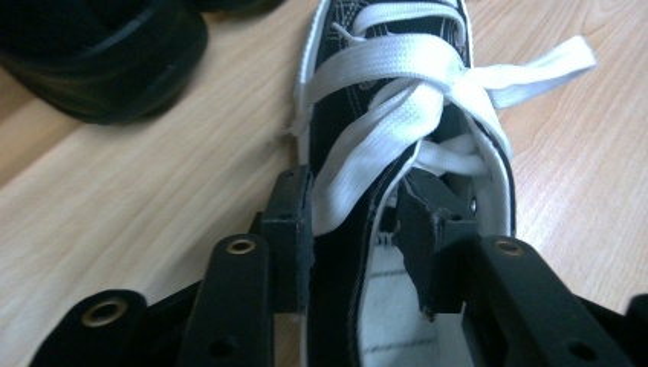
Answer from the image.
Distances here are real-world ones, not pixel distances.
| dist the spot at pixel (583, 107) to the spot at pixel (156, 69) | 24.2 cm. |
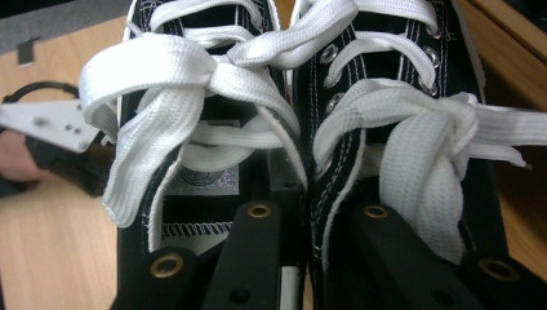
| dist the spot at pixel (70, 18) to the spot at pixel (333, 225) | 132.3 cm. |
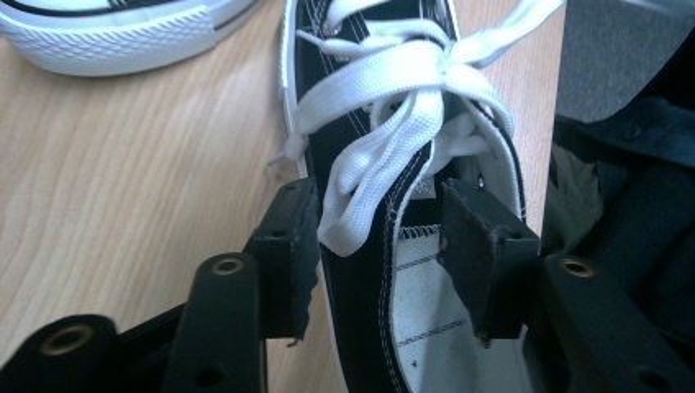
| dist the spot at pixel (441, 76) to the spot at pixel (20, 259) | 20.0 cm. |
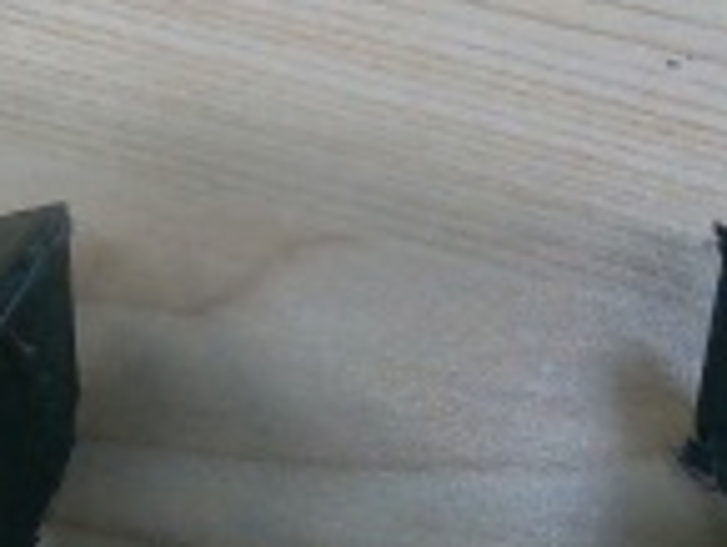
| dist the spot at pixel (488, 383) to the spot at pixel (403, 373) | 0.9 cm. |
